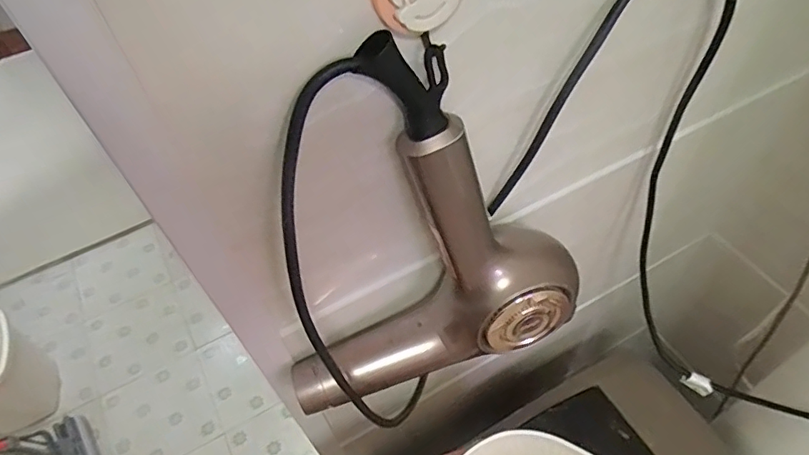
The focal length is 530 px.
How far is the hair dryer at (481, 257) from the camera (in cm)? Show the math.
Edge pixels: (385, 29), (385, 427)
Actual size ≈ 25.6 cm
Size in the image = 427 - 29 = 398 px
Depth = focal length × actual size / size in the image = 530 × 25.6 / 398 = 34.1 cm
